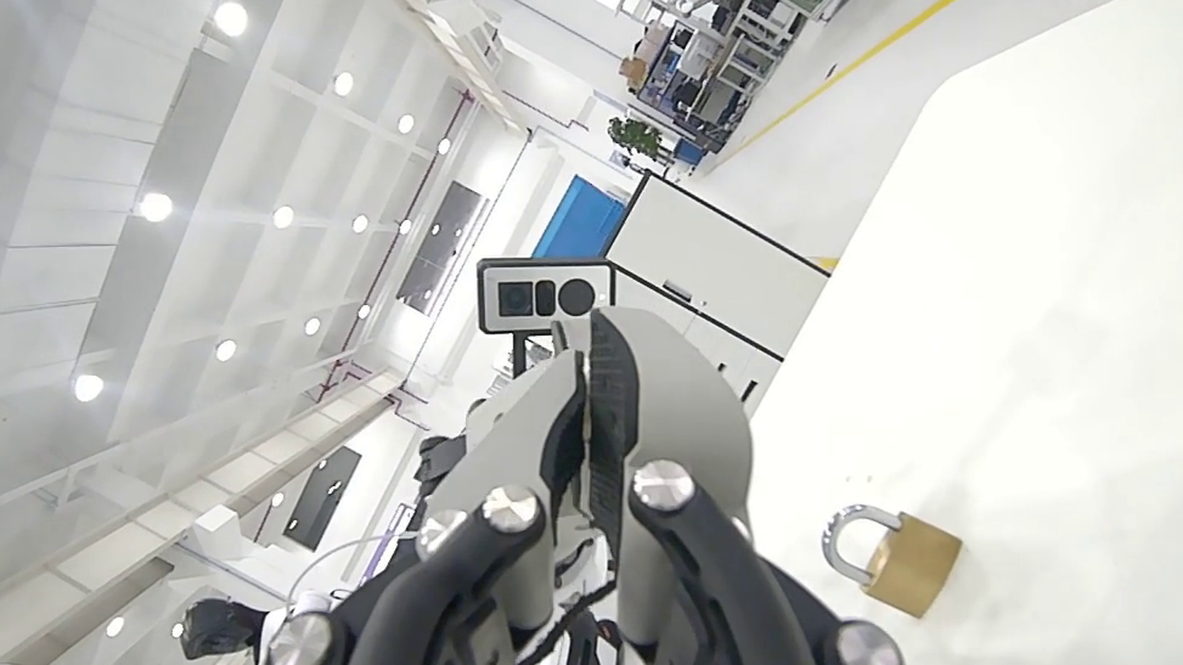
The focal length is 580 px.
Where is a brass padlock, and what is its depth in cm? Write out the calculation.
Location: (913, 565)
Opposite edges: (866, 595), (905, 514)
Size in pixels = sqrt((905 - 866)^2 + (595 - 514)^2) = 90 px
Real size: about 4.4 cm
Distance = focal length * real size / size in pixels = 580 * 4.4 / 90 = 28.4 cm
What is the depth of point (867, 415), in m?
0.396
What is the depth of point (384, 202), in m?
6.150
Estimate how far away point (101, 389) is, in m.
3.813
